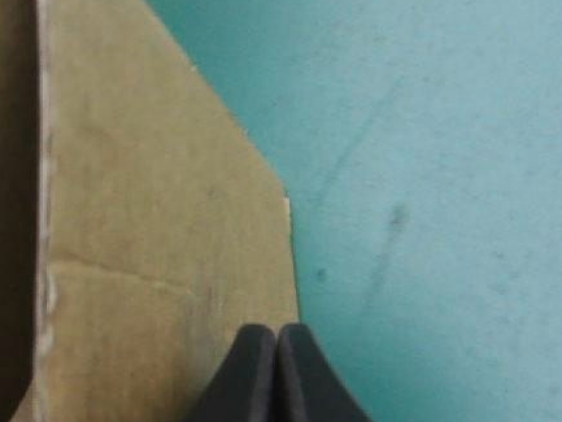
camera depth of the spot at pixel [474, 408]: 23.2 centimeters
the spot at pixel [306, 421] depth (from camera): 8.5 centimeters
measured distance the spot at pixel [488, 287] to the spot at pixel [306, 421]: 17.0 centimeters
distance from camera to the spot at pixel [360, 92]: 26.2 centimeters
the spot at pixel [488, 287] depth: 23.9 centimeters
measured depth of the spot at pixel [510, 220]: 24.2 centimeters
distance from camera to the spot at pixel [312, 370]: 9.9 centimeters
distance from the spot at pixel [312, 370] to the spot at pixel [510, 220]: 16.6 centimeters
